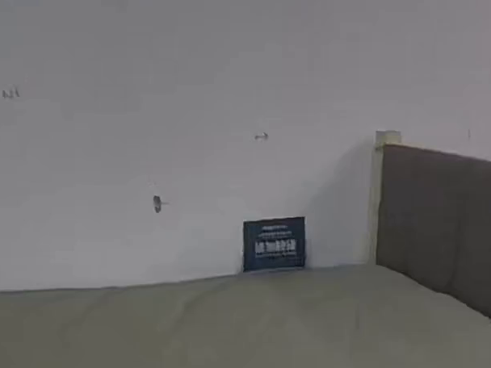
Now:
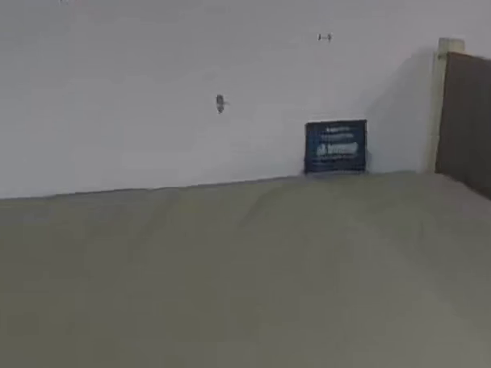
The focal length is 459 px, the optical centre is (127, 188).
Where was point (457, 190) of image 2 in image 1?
[397, 280]
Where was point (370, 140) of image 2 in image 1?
[308, 236]
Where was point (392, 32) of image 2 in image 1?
[329, 129]
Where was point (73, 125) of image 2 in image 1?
[12, 223]
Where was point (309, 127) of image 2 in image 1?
[247, 226]
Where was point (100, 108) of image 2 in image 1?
[38, 207]
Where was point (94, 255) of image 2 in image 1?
[23, 354]
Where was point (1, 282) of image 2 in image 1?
out of view
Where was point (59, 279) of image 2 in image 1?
out of view
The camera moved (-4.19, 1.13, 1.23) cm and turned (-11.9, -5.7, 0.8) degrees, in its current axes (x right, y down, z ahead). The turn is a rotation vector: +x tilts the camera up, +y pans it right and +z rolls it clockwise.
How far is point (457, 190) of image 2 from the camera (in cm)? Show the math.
Same point in image 1: (397, 280)
Lens distortion: too large to triangulate
Depth ≈ 85.8 cm
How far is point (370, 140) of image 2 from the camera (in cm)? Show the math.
Same point in image 1: (308, 236)
Lens distortion: too large to triangulate
Depth ≈ 110.9 cm
